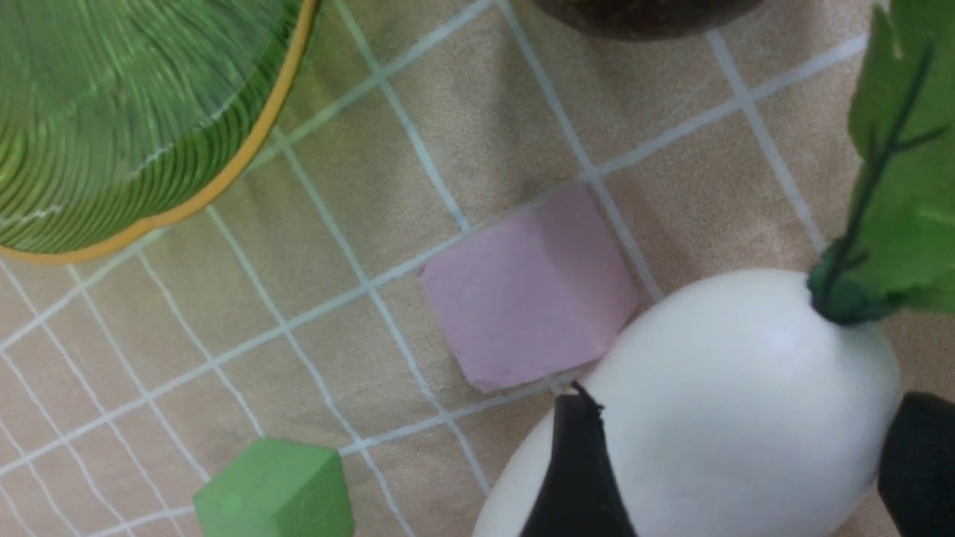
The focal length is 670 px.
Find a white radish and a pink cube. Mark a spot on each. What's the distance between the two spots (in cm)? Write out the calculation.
White radish: pixel (747, 351), depth: about 11.9 cm
Pink cube: pixel (529, 290), depth: about 14.4 cm
Offset across the image: about 3.8 cm
Depth offset = 14.4 - 11.9 = 2.5 cm
Total distance = sqrt(offset across the image^2 + depth offset^2) = sqrt(3.8^2 + 2.5^2) = 4.5 cm
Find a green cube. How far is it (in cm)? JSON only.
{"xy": [276, 488], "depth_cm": 22.8}
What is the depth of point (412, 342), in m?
0.212
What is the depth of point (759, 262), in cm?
15.6
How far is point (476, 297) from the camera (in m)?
0.152
